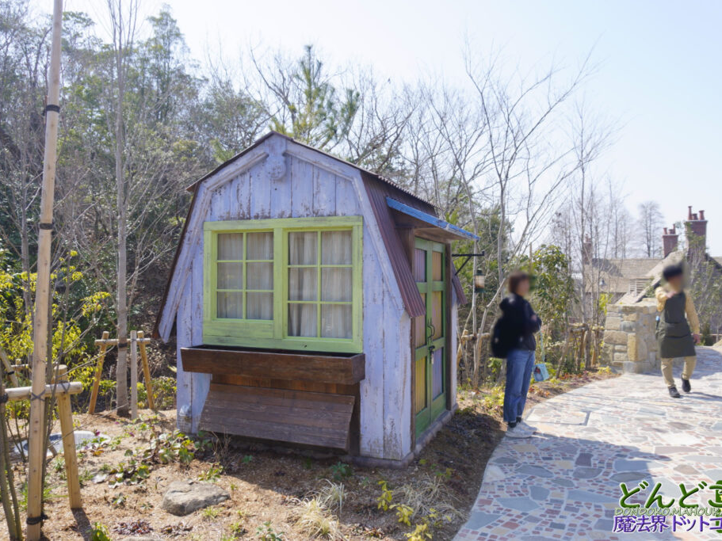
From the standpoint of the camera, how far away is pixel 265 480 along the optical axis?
433cm

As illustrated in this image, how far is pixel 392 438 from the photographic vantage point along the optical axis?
4456 millimetres

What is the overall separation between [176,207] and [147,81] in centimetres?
559

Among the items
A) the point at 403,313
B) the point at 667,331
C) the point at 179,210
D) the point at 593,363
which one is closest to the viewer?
the point at 403,313

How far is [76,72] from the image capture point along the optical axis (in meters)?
11.0

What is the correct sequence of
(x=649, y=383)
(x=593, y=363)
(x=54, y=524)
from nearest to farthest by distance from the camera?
(x=54, y=524) < (x=649, y=383) < (x=593, y=363)

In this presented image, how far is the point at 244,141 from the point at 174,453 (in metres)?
11.4

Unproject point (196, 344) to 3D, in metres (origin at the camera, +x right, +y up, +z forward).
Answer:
(-1.75, -0.79, 5.19)

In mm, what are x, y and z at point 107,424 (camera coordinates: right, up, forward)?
(-3268, -1993, 6298)

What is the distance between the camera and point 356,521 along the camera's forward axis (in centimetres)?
359

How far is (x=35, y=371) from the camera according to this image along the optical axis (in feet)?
9.93

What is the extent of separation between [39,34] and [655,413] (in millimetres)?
12449

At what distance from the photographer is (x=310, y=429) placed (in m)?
4.41

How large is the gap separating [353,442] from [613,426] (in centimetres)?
337

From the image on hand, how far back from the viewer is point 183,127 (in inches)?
613

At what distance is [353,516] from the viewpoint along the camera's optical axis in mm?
3662

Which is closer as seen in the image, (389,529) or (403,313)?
(389,529)

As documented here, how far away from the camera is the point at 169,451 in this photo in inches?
188

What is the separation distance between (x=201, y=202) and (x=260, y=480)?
111 inches

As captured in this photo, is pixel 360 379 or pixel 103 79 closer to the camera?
pixel 360 379

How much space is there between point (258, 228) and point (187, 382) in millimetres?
1853

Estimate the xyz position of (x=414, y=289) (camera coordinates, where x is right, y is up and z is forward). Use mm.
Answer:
(514, -181, 4589)

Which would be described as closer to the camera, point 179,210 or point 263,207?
point 263,207
